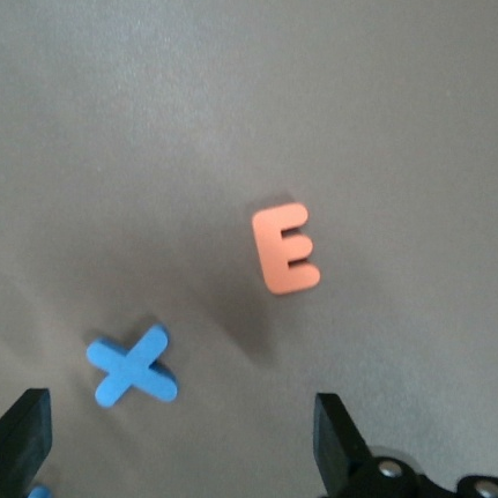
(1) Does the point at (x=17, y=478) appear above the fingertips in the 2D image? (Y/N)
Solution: N
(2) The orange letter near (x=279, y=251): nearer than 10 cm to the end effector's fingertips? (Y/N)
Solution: Y
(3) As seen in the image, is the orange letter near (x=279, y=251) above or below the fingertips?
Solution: above
